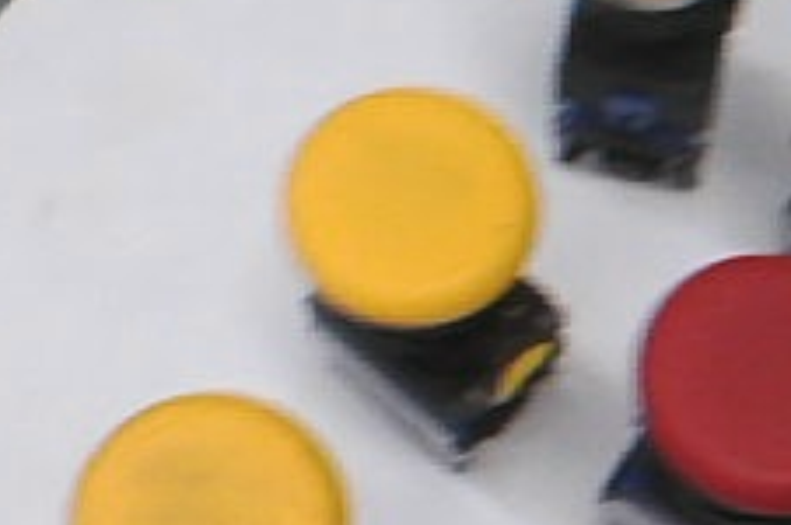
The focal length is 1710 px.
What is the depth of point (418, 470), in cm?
31.1
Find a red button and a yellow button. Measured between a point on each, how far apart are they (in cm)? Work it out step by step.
Red button: at (768, 358), depth ≈ 23.7 cm
Yellow button: at (208, 516), depth ≈ 23.2 cm
Difference across the image ≈ 7.9 cm
Depth difference = 23.7 - 23.2 = 0.5 cm
Total distance = √(difference across the image² + depth difference²) = √(7.9² + 0.5²) = 7.9 cm
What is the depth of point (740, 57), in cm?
34.1
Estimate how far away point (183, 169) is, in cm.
33.3
